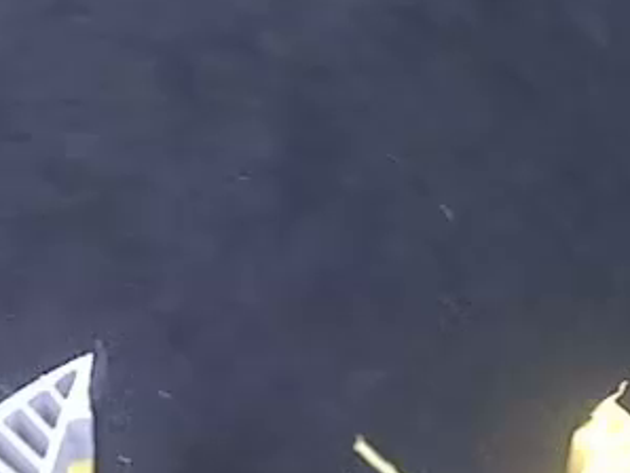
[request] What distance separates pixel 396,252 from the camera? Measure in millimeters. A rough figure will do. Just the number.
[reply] 196
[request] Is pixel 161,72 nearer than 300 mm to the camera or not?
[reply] Yes
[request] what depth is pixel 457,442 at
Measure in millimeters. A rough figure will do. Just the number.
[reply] 192
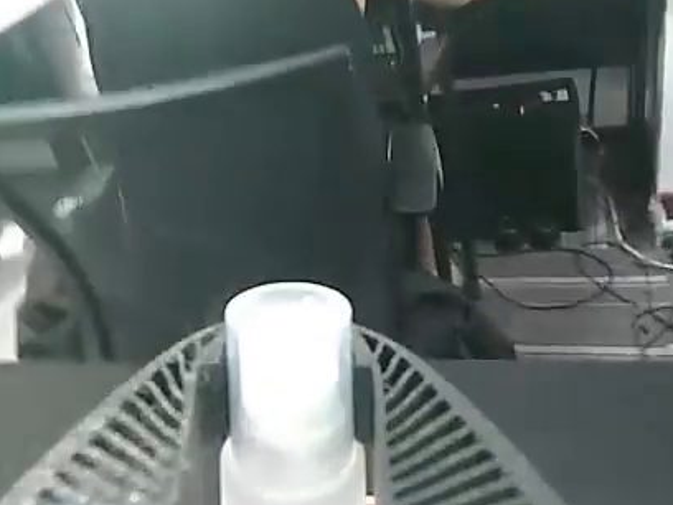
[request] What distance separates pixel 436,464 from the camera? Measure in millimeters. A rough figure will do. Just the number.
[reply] 100
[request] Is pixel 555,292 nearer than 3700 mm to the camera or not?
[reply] Yes
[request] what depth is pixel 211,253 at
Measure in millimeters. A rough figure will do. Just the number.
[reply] 884
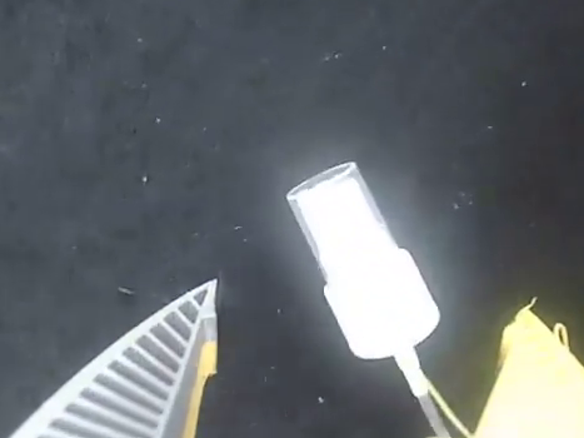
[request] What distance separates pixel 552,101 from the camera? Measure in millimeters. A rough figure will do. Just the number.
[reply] 136
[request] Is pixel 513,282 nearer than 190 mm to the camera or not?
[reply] Yes
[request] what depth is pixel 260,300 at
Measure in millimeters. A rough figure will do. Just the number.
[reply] 142
